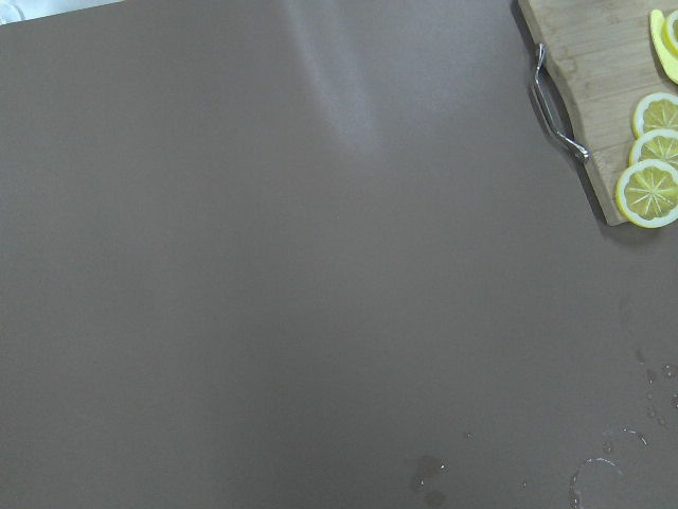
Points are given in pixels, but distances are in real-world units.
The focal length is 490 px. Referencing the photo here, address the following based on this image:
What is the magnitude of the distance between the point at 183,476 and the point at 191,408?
0.050 m

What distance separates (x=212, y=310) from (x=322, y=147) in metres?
0.168

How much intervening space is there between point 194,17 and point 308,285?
271 millimetres

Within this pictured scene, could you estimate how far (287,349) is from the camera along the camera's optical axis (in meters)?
0.400

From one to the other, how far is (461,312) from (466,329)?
14 millimetres

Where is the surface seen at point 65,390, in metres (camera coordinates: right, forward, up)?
(-0.216, 0.388, -0.105)

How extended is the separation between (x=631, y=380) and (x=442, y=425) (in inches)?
6.42

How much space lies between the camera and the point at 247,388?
0.393 metres

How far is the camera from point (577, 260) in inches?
16.64

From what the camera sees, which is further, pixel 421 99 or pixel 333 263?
pixel 421 99

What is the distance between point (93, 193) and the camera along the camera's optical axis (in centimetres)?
41.8

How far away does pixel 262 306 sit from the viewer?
405 mm

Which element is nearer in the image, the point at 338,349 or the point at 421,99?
the point at 338,349

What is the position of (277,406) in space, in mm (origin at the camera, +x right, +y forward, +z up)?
(-50, 391, -118)

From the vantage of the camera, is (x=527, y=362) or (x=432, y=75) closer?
(x=527, y=362)

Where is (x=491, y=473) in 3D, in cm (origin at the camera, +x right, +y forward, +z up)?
(11.9, 38.8, -17.0)

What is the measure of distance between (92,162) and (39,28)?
0.143 m

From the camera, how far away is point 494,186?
0.432 metres

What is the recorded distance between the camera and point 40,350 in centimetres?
39.3

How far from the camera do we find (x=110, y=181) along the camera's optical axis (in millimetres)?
421

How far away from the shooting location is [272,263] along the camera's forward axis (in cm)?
41.3
